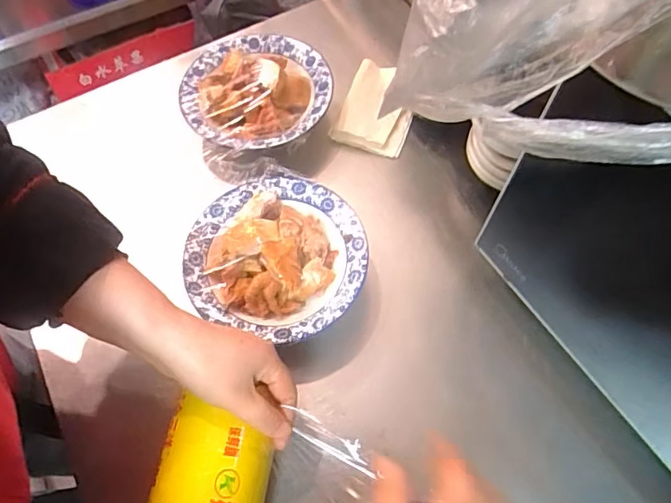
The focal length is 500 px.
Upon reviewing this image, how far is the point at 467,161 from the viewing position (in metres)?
0.537

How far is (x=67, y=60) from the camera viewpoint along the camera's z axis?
102.8cm

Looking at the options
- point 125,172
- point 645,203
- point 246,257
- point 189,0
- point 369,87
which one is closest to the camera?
point 246,257

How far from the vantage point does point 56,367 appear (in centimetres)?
47.1

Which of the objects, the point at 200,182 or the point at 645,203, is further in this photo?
the point at 200,182

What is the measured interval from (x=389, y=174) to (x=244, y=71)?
0.197m

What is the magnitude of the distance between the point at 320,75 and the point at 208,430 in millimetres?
397

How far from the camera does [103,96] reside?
654 mm

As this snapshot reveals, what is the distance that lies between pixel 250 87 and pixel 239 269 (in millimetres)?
205

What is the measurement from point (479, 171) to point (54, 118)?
0.541m

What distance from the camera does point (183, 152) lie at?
0.694 m

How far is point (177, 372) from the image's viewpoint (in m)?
0.336

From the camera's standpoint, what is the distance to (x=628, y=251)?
0.572m

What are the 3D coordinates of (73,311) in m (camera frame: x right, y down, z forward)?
(-0.176, 0.040, 0.331)

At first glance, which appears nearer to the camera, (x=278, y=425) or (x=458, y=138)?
(x=278, y=425)

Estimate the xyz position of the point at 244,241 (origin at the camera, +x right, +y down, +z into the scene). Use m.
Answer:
(-0.083, -0.009, 0.450)

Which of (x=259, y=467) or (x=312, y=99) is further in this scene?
(x=312, y=99)

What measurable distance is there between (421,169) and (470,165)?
0.059 m

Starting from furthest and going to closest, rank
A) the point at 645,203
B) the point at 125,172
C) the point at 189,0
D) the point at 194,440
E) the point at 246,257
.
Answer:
the point at 189,0 > the point at 125,172 > the point at 645,203 > the point at 246,257 > the point at 194,440

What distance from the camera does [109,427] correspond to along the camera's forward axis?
445mm

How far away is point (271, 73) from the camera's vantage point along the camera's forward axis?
538mm

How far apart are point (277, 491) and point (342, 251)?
0.219 meters

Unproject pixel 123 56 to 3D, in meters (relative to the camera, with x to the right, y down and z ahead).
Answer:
(-0.460, -0.424, 1.069)
